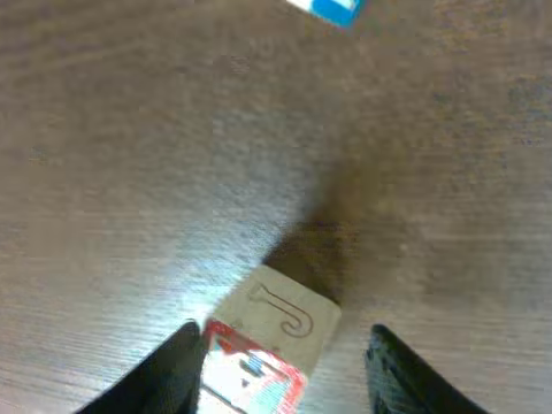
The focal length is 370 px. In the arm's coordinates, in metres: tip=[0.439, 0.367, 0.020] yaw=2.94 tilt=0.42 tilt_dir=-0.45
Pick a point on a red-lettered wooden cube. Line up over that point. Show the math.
Red-lettered wooden cube: at (289, 311)
Where the gripper would land: (282, 342)
Gap right in the picture ≈ -0.002 m
Gap up in the picture ≈ 0.002 m
Picture right, in the arm's axes = (cos(yaw), sin(yaw)) = (cos(2.94), sin(2.94)) = (-0.980, 0.200)
Picture up, in the arm's axes = (-sin(yaw), cos(yaw)) = (-0.200, -0.980)
Move = gap right × picture right + gap up × picture up = -0.002 × (-0.980, 0.200) + 0.002 × (-0.200, -0.980) = (0.002, -0.002) m
New position = tip + move = (0.439, 0.367) + (0.002, -0.002) = (0.441, 0.365) m
Distance to move = √(0.002² + (-0.002)²) = 0.003 m
Lined up before moving (within 0.02 m)? 0.003 < 0.02, so yes
